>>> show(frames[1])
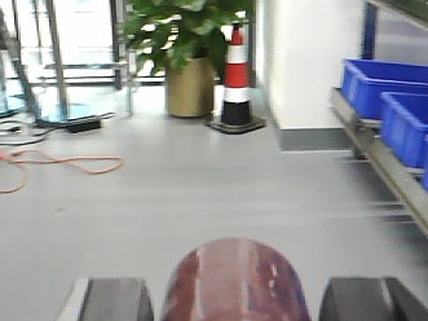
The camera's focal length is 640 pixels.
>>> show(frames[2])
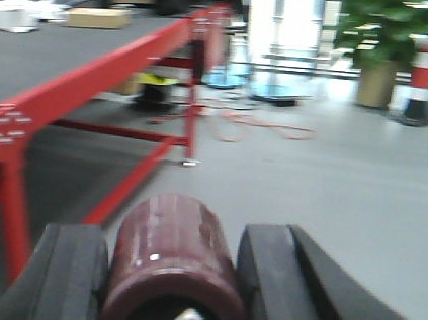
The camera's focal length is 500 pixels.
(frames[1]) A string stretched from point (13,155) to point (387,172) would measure 1.54 meters.
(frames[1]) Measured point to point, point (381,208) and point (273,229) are 0.41 meters apart.
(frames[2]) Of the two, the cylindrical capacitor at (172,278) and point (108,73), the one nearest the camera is the cylindrical capacitor at (172,278).
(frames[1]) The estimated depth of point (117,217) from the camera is 2.21 meters.
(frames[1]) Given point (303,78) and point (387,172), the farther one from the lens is point (303,78).
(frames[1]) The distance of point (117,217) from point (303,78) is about 0.91 meters.
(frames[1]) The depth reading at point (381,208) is 2.24 meters.
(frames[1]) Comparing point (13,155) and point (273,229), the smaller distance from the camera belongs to point (273,229).
